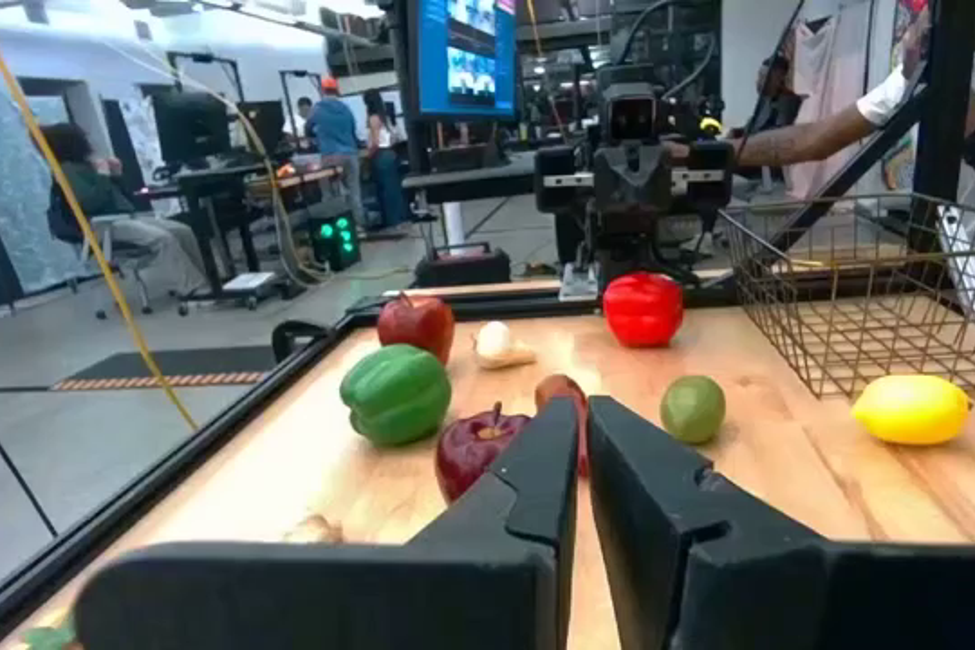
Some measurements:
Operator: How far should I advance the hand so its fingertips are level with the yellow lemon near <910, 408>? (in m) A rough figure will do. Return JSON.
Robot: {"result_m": 0.27}
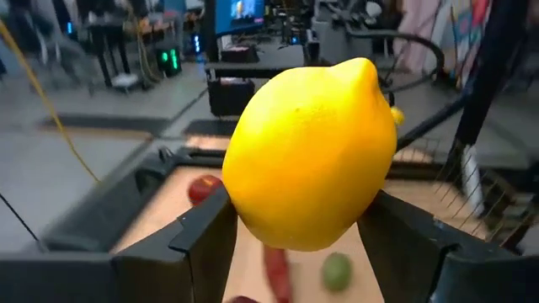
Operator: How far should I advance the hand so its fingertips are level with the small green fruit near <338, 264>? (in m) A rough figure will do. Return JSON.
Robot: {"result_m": 0.26}
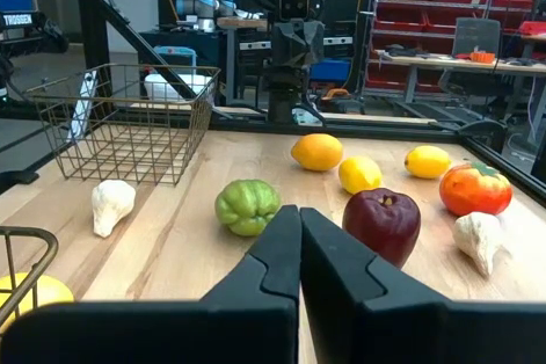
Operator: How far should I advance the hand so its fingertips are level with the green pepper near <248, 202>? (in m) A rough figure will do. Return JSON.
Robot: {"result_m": 0.25}
